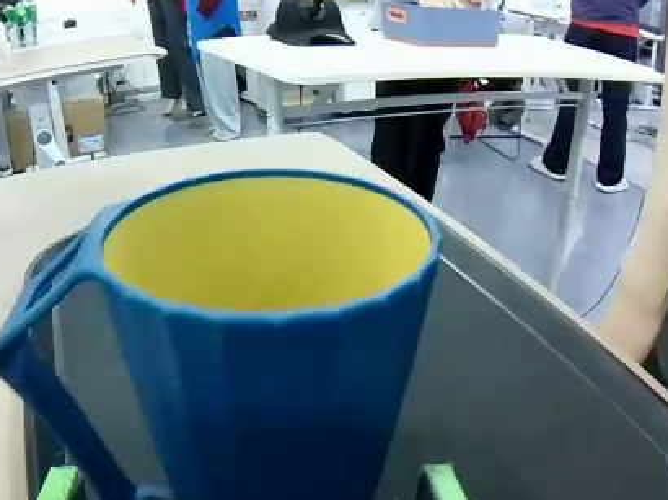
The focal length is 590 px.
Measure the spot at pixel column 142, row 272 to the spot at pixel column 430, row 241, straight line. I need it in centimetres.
7 centimetres
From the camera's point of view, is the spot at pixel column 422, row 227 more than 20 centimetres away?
no
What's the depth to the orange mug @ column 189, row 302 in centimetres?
can't see any orange mug
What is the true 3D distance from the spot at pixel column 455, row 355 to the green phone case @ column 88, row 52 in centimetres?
green phone case not found
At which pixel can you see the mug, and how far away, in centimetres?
column 261, row 349, 10 centimetres
